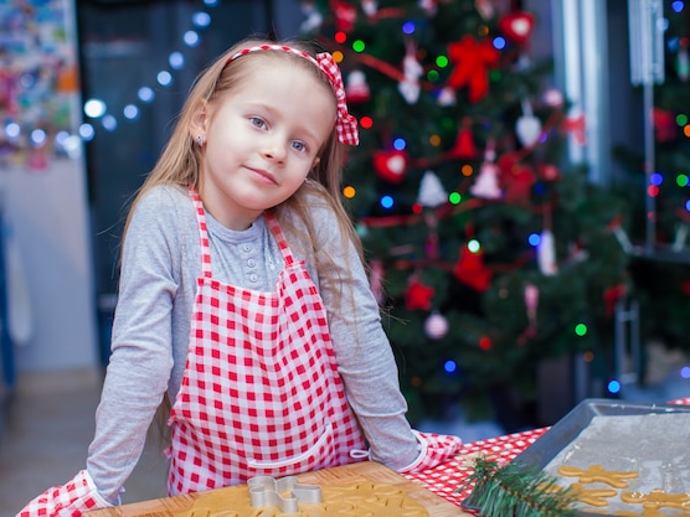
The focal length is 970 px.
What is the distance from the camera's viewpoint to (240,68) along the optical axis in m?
1.15

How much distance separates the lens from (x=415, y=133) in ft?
10.2

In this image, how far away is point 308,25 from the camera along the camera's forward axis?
3280 mm

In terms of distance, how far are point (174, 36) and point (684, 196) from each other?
10.1 ft

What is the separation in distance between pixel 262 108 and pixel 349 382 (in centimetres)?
34

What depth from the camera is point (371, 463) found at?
111 cm

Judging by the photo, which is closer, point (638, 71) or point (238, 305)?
point (238, 305)

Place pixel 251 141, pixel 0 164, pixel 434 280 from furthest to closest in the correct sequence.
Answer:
pixel 0 164
pixel 434 280
pixel 251 141

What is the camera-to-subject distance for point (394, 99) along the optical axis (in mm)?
3072

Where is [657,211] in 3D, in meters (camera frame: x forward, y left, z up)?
(3.60, -1.16, 0.17)

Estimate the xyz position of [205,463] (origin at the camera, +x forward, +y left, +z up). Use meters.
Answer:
(1.16, 0.17, -0.25)

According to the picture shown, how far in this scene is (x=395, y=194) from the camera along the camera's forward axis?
3195 millimetres

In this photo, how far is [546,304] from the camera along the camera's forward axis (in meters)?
3.10

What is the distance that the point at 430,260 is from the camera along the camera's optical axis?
3.14 meters

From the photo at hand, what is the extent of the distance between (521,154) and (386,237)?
53 cm

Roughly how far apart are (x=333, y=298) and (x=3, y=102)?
13.6 feet

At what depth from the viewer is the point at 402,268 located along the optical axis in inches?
122

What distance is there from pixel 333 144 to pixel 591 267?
2.03 meters

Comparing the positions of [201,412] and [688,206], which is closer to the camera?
[201,412]

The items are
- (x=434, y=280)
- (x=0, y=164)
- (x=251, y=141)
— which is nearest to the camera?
(x=251, y=141)

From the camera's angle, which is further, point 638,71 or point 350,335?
point 638,71

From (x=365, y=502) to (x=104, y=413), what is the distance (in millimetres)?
296

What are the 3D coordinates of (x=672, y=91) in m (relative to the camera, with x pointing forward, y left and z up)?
(3.45, -1.16, 0.60)
